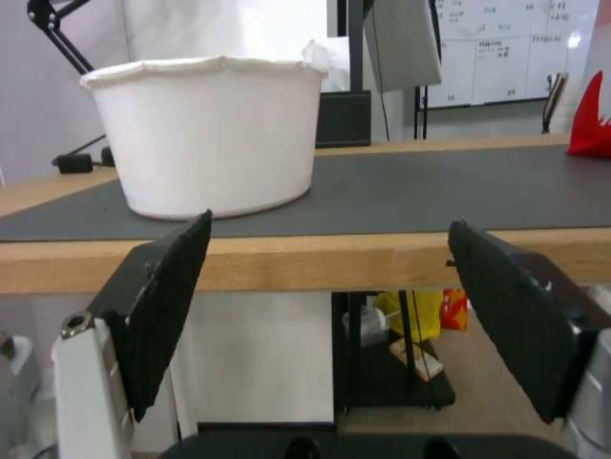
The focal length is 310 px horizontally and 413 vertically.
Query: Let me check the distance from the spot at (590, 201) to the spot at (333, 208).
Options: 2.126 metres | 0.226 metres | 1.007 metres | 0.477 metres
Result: 0.226 metres
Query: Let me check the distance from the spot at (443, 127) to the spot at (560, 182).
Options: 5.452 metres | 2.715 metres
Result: 2.715 metres
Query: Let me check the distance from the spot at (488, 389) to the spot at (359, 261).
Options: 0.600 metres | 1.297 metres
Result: 1.297 metres
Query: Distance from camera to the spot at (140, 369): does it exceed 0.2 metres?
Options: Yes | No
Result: No
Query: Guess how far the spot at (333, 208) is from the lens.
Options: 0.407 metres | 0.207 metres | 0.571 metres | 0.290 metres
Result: 0.290 metres
